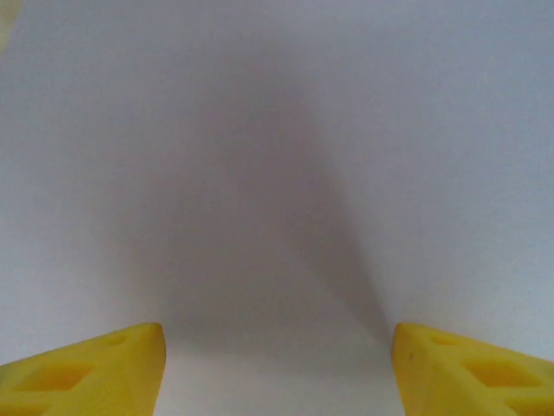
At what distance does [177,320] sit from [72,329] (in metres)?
0.035

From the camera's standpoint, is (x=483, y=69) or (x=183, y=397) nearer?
(x=483, y=69)

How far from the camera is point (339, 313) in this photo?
0.312 feet

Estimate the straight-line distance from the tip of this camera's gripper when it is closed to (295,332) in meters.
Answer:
0.006

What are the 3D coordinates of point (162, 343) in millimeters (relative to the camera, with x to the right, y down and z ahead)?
(-31, 36, 92)

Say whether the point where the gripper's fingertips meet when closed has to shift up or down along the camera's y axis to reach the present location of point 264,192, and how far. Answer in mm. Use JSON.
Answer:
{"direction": "up", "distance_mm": 40}

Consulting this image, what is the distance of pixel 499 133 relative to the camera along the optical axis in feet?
0.267

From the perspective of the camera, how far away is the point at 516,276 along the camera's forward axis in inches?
3.46

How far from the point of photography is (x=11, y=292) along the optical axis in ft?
0.347

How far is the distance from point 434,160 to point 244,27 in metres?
0.057

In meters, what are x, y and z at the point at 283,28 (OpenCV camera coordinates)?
(0.002, -0.045, 0.082)

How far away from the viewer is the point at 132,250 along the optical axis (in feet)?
0.322

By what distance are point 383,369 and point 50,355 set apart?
0.084 m

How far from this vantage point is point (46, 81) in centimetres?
9.1

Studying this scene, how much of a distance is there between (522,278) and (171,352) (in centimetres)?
10.1

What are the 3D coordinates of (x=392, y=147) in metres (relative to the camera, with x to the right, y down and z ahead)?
(0.029, -0.016, 0.085)

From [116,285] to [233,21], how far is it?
0.080 meters

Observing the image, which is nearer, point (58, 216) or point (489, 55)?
point (489, 55)

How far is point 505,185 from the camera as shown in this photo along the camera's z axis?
8.4cm

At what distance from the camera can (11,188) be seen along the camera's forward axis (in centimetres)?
9.9

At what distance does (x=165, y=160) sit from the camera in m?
0.092

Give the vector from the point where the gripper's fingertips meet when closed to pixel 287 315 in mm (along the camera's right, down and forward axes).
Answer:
(2, -6, 4)

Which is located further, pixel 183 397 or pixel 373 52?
pixel 183 397

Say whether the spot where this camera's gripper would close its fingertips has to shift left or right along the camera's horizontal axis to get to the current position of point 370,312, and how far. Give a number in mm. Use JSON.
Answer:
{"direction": "right", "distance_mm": 25}

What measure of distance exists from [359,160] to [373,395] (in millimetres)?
68
